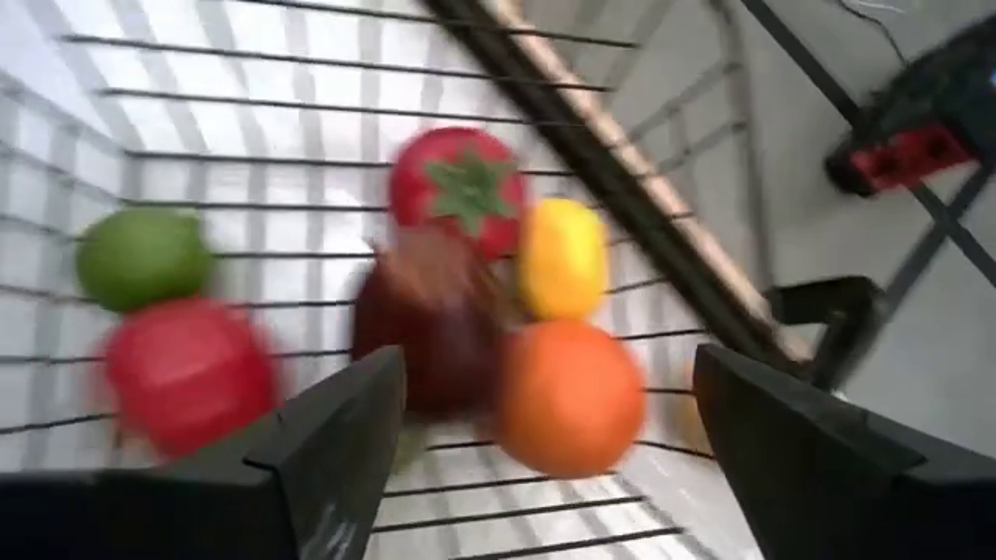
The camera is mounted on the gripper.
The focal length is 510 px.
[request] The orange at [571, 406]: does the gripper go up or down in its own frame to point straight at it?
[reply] down
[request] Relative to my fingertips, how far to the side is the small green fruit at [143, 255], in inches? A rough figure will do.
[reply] left by 6 inches
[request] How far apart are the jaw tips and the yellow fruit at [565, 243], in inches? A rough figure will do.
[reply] about 5 inches
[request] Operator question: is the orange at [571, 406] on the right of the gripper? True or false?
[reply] true
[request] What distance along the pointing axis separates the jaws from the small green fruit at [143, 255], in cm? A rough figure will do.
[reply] about 10 centimeters
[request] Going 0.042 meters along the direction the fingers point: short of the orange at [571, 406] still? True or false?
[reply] true
